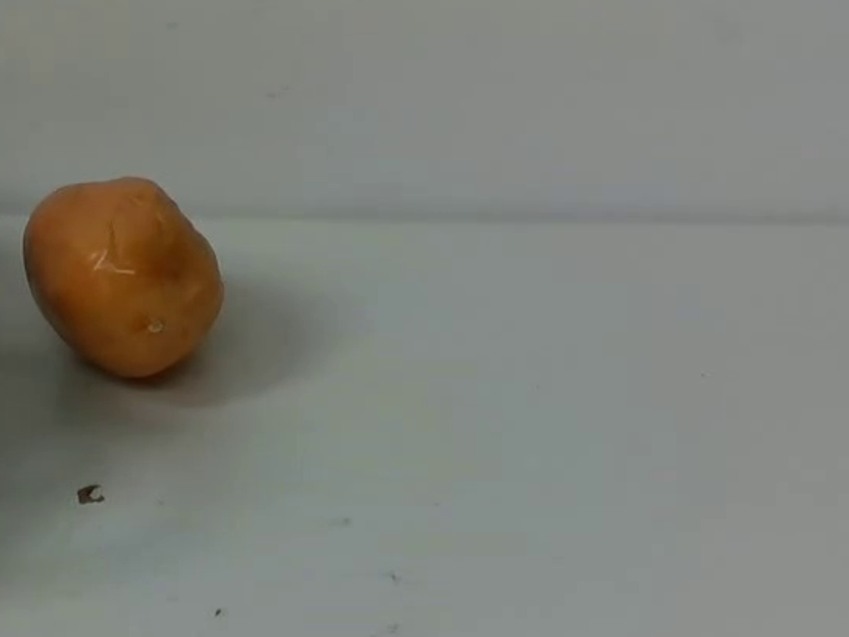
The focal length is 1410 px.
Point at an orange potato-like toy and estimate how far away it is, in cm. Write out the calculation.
Pixel: (126, 286)
Edges: (51, 193), (190, 354)
Size in pixels = √((190 - 51)² + (354 - 193)²) = 213 px
True size ≈ 7.1 cm
Depth = focal length × true size / size in pixels = 1410 × 7.1 / 213 = 47.0 cm
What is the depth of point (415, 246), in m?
0.56
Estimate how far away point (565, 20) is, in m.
0.52
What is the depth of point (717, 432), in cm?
43.8
